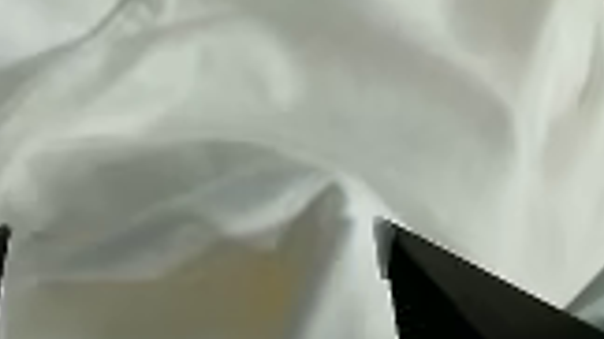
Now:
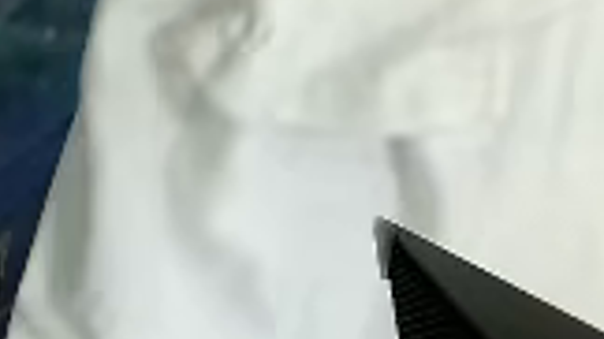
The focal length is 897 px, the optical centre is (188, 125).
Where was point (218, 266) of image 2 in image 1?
out of view
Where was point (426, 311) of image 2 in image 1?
on the gripper
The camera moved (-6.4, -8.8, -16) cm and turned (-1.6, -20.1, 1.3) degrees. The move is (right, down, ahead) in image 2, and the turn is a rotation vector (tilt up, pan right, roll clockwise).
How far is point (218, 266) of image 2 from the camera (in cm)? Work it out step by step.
Match in image 1: out of view, so can't triangulate
Depth ≈ 32.0 cm
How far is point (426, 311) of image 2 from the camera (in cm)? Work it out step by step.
Match in image 1: it moves with the camera, so can't triangulate
Depth ≈ 10.3 cm
